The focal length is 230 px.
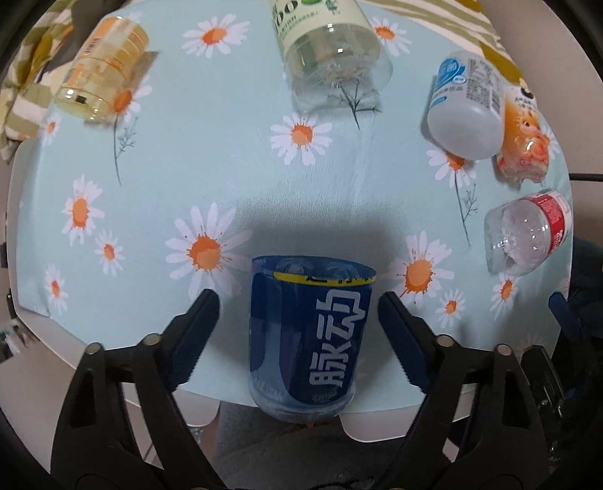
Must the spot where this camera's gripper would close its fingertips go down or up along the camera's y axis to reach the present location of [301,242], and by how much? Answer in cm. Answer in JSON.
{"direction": "up", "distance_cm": 2.7}

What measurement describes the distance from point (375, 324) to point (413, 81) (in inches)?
7.91

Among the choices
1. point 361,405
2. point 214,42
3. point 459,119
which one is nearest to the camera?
point 459,119

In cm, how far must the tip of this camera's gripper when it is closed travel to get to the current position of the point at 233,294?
4.8

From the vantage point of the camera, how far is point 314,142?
14.7 cm

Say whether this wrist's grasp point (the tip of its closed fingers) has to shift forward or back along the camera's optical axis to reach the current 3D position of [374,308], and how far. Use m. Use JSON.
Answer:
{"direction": "forward", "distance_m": 0.025}

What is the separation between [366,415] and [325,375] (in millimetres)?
127

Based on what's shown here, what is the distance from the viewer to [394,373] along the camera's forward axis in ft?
0.52

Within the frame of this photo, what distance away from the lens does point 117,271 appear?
0.14m

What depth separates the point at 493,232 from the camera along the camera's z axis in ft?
0.52

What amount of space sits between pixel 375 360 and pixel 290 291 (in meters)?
0.12

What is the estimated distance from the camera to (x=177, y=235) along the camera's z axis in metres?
0.14

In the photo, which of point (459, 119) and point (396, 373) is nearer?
point (459, 119)

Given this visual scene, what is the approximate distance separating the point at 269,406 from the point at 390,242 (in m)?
0.13

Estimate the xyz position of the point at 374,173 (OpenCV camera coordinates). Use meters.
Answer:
(0.051, -0.039, 0.151)

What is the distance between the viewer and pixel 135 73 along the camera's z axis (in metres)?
0.13

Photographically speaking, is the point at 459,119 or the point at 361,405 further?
the point at 361,405

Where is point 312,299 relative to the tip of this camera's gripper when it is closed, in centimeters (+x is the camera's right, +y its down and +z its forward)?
(0.5, -0.8, -4.2)

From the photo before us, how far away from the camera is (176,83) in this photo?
0.447 feet

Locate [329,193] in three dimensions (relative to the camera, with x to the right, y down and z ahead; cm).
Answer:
(1.9, -2.4, 14.9)

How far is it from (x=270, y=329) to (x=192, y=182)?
0.349 ft

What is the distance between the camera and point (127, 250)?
13.9cm

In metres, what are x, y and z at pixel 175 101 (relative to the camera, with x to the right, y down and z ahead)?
(-0.094, -0.098, 0.137)

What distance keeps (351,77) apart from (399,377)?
0.24 meters

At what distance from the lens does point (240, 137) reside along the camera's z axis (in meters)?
0.14

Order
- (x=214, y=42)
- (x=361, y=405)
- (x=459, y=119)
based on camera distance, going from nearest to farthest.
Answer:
1. (x=459, y=119)
2. (x=214, y=42)
3. (x=361, y=405)
